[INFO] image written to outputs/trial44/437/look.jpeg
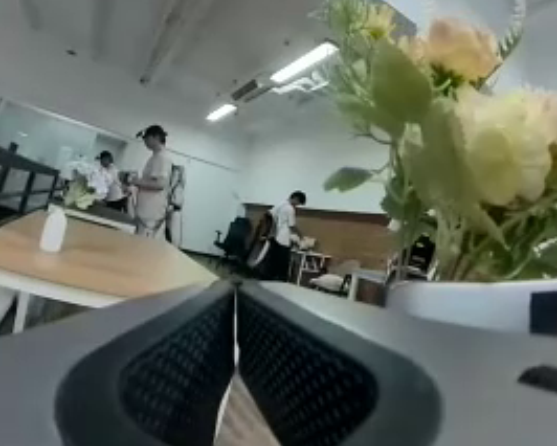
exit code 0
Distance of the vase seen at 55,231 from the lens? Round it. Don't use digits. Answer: eighty-two centimetres
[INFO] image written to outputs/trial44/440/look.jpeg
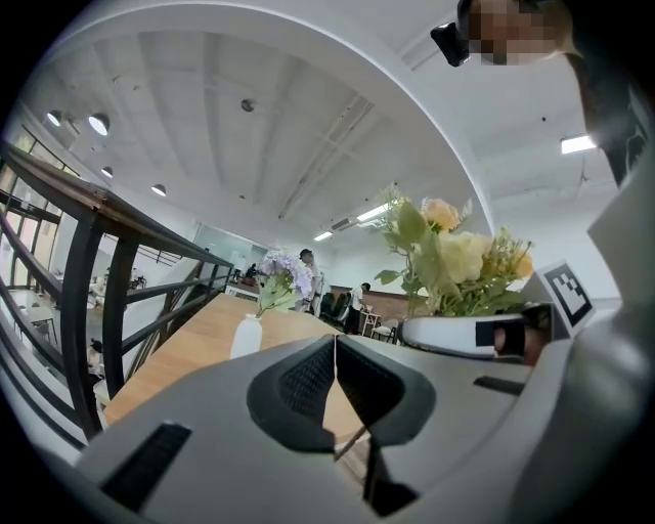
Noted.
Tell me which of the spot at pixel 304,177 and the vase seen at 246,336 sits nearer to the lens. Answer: the vase seen at 246,336
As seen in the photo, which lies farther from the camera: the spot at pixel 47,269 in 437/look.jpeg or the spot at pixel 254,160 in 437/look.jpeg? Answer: the spot at pixel 254,160 in 437/look.jpeg
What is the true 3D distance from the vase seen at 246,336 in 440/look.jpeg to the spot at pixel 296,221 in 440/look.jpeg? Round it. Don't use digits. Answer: five hundred ninety-eight centimetres
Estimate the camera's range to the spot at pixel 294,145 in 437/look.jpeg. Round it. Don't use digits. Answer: five hundred eighty-six centimetres
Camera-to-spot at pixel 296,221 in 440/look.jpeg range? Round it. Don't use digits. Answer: five hundred ninety-one centimetres
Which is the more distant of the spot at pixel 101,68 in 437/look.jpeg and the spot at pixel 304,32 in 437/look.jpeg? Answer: the spot at pixel 101,68 in 437/look.jpeg
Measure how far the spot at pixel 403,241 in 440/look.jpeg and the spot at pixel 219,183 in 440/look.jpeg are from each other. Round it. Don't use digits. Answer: six hundred thirty-one centimetres
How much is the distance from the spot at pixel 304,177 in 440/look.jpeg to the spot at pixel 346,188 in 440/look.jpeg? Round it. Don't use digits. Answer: one hundred seven centimetres
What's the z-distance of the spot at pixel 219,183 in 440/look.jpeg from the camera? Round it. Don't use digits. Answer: four hundred thirty-five centimetres
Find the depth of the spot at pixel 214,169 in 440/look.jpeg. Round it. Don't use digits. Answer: three hundred sixty-two centimetres
